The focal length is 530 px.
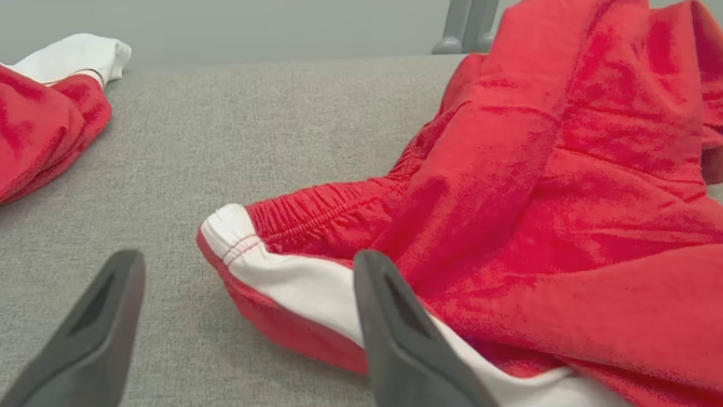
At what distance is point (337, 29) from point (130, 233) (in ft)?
1.784

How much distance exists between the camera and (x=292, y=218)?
21.0cm

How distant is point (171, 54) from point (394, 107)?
17.10 inches

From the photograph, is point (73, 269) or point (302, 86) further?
point (302, 86)

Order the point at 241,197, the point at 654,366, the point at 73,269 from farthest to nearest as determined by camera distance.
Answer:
the point at 241,197
the point at 73,269
the point at 654,366

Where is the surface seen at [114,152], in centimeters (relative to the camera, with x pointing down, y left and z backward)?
(-3.0, 13.7, -27.8)

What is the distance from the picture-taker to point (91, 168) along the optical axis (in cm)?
26.5

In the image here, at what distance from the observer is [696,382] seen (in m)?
0.176

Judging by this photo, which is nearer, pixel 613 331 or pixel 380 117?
pixel 613 331

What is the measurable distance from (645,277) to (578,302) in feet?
0.080

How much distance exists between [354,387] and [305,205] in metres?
0.072

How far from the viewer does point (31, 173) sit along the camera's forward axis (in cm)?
22.9

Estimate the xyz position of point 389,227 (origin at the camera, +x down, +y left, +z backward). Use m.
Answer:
(0.009, -0.009, -0.196)

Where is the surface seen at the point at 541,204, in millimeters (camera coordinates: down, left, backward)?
(1, -67, -226)

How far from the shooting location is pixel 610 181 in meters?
0.225

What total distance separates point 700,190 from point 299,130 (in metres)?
0.183

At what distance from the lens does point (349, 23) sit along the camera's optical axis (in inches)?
28.00

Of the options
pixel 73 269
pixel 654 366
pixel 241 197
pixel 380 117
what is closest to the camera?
pixel 654 366

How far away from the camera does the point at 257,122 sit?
313 millimetres

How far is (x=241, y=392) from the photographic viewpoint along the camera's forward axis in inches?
7.05

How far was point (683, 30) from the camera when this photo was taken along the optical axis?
0.876 ft

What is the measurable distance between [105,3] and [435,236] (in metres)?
0.570
